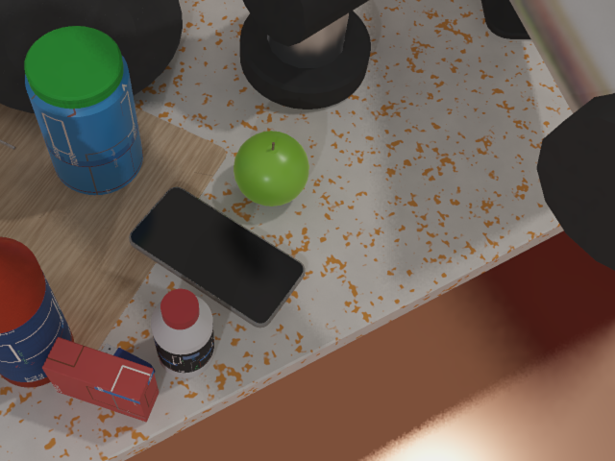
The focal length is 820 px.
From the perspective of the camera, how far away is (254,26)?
0.876 m

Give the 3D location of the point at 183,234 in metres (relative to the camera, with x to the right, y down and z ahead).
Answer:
(-0.119, 0.004, 0.779)

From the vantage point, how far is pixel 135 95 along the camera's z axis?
86.3 cm

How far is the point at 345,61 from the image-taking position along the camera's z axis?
0.862 metres

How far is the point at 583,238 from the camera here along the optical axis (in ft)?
1.601

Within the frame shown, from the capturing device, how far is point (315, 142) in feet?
2.797

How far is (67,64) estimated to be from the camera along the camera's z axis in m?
0.684

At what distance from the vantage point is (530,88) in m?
0.910

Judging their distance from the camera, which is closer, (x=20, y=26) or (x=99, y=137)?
(x=99, y=137)

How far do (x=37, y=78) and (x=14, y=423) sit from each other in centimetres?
29.1

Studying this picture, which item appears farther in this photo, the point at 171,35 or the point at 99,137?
the point at 171,35

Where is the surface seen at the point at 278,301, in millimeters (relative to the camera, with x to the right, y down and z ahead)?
(-27, 65, 755)

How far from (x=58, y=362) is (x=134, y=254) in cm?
15.2

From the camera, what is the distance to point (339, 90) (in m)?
0.855

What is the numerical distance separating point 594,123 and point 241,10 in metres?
0.586

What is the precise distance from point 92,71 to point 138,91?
15.4 cm
